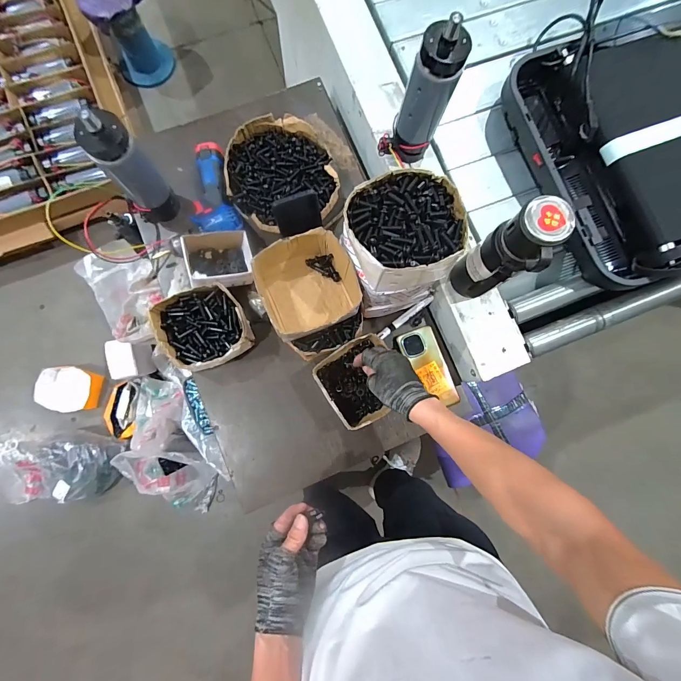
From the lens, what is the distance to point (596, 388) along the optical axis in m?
1.578

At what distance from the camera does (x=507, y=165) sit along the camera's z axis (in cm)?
68.5

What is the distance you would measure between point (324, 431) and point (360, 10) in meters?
0.875

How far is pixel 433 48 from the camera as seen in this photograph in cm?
46.5

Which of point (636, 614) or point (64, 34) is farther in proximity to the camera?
point (64, 34)

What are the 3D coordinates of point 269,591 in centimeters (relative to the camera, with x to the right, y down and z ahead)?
(-8.7, 30.9, 41.5)

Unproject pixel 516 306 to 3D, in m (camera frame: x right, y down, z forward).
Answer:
(0.336, -0.065, 0.645)

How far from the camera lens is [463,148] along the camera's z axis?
740mm

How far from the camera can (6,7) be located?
1225mm

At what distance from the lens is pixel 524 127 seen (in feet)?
2.065

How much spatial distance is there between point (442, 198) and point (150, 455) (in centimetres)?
115.2

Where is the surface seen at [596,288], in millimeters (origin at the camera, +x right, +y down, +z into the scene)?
(482, -97, 636)

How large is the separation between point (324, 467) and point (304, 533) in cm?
20.7

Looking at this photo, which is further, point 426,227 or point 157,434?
point 157,434

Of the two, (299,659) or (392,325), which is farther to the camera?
(392,325)

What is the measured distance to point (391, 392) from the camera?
0.512m

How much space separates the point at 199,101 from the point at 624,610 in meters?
1.898

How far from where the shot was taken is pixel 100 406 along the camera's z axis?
129.1 cm

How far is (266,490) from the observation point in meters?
0.661

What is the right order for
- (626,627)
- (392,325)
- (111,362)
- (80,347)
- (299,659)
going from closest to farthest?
(626,627) < (299,659) < (392,325) < (111,362) < (80,347)

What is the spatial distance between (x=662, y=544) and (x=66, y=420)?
8.053ft

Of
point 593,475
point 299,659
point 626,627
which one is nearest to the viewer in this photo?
point 626,627

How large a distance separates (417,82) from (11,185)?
140.4 cm
